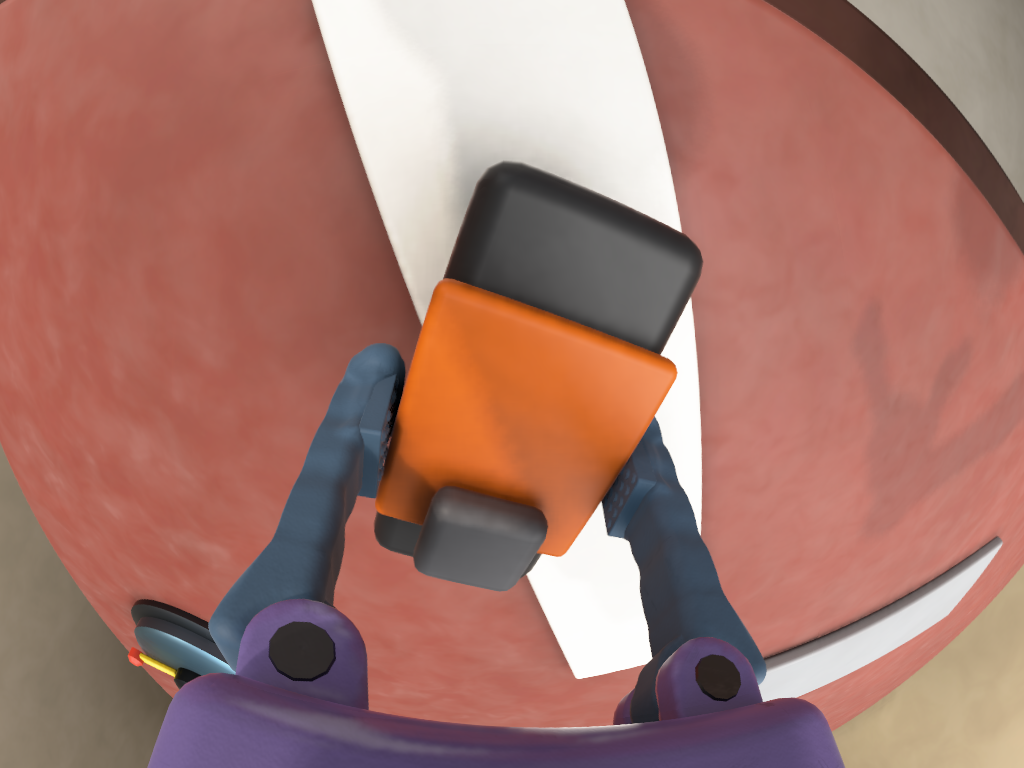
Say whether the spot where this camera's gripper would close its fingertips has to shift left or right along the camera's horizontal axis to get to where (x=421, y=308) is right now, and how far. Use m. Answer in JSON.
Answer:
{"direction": "left", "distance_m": 0.032}

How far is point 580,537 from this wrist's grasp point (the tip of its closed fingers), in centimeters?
12.6

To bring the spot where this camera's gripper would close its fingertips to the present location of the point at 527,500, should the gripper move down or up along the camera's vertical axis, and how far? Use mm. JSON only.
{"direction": "down", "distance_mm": 23}

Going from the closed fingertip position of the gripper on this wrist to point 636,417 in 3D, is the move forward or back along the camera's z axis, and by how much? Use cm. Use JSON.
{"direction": "back", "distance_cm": 3.2}

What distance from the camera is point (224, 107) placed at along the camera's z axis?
0.130 meters

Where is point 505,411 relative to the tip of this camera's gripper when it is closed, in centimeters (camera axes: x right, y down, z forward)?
(0.1, -0.3, -3.4)

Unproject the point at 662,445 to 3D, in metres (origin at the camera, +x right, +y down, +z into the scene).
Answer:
(0.045, 0.018, 0.123)

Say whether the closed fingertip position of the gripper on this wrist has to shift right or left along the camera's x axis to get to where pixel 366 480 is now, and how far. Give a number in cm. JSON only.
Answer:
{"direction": "left", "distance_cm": 3.3}

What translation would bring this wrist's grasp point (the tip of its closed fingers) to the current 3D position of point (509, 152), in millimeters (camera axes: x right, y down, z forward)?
(2, -90, 1)

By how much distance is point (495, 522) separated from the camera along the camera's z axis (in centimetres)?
10.5

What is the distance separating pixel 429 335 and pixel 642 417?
5.5 centimetres

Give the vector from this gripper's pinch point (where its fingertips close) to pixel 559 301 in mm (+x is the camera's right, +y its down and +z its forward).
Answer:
(14, -28, -38)

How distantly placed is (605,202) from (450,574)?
10.4 cm

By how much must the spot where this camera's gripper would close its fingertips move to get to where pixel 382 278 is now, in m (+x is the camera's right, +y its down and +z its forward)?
(-0.052, -0.054, 0.038)

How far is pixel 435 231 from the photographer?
0.150m

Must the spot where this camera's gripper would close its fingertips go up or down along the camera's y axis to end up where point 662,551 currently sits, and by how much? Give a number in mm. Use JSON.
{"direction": "down", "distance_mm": 28}

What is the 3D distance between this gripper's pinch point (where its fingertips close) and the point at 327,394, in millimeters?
108

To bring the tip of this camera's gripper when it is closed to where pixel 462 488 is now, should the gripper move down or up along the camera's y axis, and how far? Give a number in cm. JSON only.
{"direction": "down", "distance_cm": 1.8}

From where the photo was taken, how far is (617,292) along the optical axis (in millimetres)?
97
